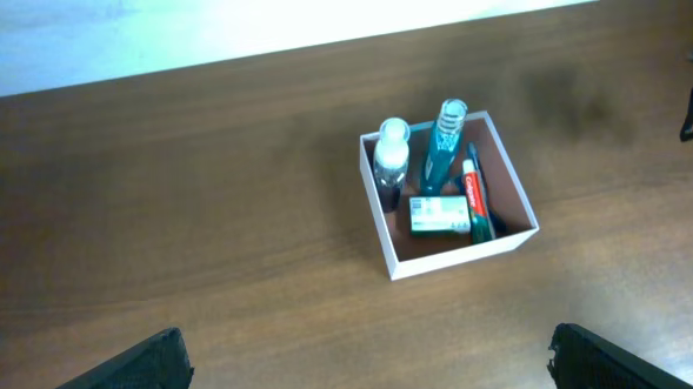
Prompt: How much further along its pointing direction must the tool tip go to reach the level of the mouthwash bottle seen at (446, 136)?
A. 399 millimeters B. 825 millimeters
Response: A

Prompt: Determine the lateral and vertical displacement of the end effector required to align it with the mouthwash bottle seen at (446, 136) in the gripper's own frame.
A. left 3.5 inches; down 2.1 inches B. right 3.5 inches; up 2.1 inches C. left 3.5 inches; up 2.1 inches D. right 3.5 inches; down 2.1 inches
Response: D

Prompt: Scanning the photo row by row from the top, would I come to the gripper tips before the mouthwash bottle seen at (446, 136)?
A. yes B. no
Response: B

